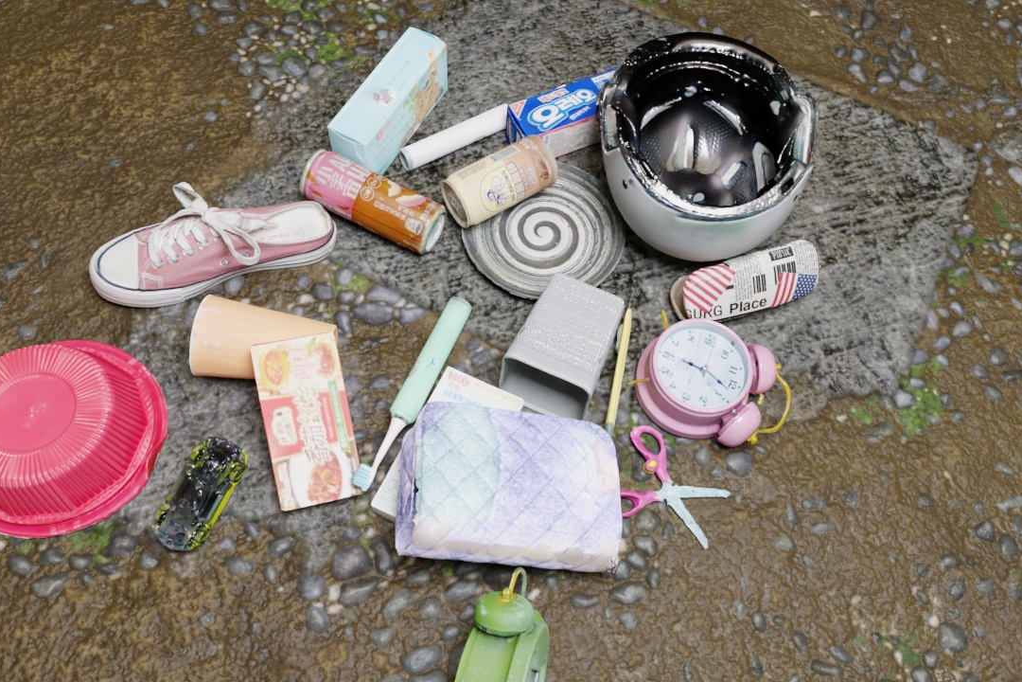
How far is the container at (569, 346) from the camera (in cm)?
85.4
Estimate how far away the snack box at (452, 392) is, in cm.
82.4
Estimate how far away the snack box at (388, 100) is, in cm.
96.9
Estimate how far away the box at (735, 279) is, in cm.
91.2
